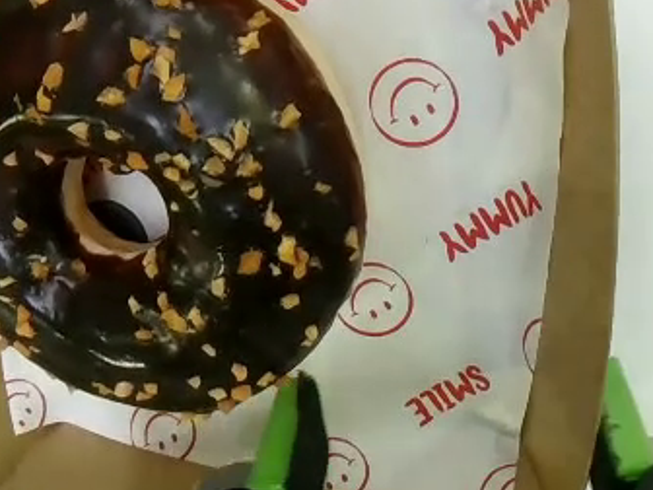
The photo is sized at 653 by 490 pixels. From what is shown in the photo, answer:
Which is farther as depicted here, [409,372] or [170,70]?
[409,372]

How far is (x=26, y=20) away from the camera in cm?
11.3

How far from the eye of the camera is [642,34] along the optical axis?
12.2 centimetres

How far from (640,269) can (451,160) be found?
0.157 feet

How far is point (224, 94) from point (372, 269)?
0.058 meters

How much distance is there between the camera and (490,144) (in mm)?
135

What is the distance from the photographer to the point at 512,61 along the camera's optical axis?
127 mm

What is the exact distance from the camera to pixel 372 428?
16.5cm

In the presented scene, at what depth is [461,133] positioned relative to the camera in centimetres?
13.5

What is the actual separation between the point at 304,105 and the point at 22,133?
0.052 m

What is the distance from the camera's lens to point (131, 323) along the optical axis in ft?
0.426

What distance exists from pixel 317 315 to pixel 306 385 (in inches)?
0.94

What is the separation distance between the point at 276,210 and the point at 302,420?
4.4cm

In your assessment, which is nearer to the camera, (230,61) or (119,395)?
(230,61)

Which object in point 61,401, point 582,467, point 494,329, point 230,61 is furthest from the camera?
point 61,401

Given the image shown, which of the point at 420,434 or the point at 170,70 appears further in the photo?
the point at 420,434

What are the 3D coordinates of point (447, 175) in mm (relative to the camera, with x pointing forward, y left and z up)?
(139, -24, 14)

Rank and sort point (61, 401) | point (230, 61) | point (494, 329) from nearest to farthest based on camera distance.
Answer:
point (230, 61) < point (494, 329) < point (61, 401)

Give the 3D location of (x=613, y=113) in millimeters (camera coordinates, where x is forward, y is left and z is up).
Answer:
(105, -46, 21)

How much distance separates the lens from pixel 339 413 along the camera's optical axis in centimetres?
16.5

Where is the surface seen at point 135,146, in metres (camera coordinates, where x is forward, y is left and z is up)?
(0.112, 0.032, 0.016)

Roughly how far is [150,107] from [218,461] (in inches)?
3.99

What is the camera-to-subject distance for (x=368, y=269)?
0.150 metres
